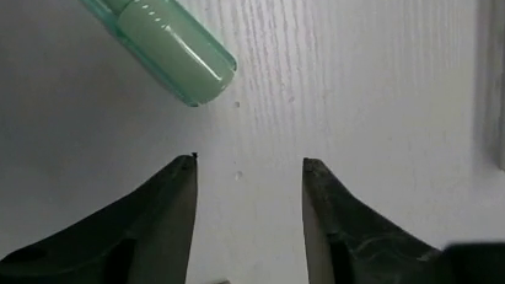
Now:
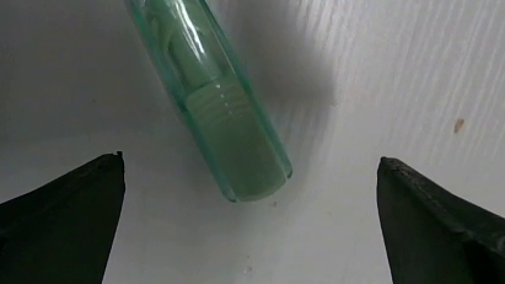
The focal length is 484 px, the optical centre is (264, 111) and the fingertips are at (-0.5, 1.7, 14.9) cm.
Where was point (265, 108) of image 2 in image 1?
[188, 8]
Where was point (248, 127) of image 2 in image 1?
[180, 30]
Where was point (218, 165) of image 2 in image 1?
[167, 73]
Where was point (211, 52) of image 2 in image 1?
out of view
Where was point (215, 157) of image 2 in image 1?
[162, 67]
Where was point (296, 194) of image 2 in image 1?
[253, 89]
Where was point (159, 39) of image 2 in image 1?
out of view
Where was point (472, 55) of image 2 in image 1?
out of view
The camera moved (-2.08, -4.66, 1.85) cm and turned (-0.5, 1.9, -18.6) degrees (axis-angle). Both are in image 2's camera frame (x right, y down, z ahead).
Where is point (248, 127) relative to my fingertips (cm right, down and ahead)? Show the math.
In image 1: (180, 30)
Lens distortion: small
Without the rotation = (180, 30) rotated by (0.5, -1.9, 18.6) degrees = (195, 0)
Shift in y = 0 - 127 = -127 px
Pixels from centre = 0 - 111 = -111 px
Depth = (focal length × move down - pixels from centre × move ahead) / shift = (484 × (-4.66) - (-111) × 1.85) / (-127) = (-2255.44 - (-205.35)) / (-127) = -2050.09 / (-127) = 16.1 cm
Right of the camera = (x - centre x) × depth / focal length = (248 - 264) × 16.1 / 484 = -0.5 cm
Down from the camera = (y - centre y) × depth / focal length = (127 - 111) × 16.1 / 484 = 0.5 cm
From the fingertips = (right, down, depth) - fingertips = (-0.5, 0.5, 16.1) - (-0.5, 1.7, 14.9) = (0.0, -1.2, 1.2) cm
Between the fingers? no
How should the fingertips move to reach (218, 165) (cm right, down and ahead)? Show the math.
In image 1: (167, 73)
Lens distortion: small
Without the rotation = (167, 73) rotated by (0.5, -1.9, 18.6) degrees = (168, 37)
Shift in y = 37 - 165 = -128 px
Pixels from centre = 37 - 111 = -74 px
Depth = (focal length × move down - pixels from centre × move ahead) / shift = (484 × (-4.66) - (-74) × 1.85) / (-128) = (-2255.44 - (-136.9)) / (-128) = -2118.54 / (-128) = 16.6 cm
Right of the camera = (x - centre x) × depth / focal length = (218 - 264) × 16.6 / 484 = -1.6 cm
Down from the camera = (y - centre y) × depth / focal length = (165 - 111) × 16.6 / 484 = 1.9 cm
From the fingertips = (right, down, depth) - fingertips = (-1.6, 1.9, 16.6) - (-0.5, 1.7, 14.9) = (-1.1, 0.2, 1.7) cm
Between the fingers? maybe
